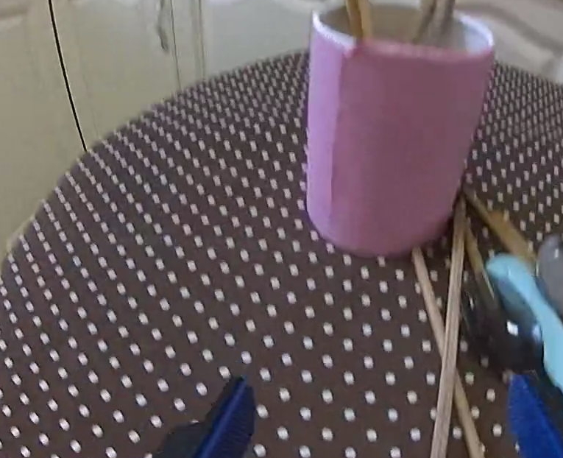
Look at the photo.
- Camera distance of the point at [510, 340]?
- The camera is 17.0 centimetres from the point at [510, 340].
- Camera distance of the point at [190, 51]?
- The camera is 90.8 centimetres from the point at [190, 51].
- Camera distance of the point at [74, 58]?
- The camera is 105.1 centimetres from the point at [74, 58].
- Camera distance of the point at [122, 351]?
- The camera is 19.4 centimetres from the point at [122, 351].
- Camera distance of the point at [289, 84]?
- The camera is 36.8 centimetres from the point at [289, 84].
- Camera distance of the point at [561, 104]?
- The camera is 35.2 centimetres from the point at [561, 104].
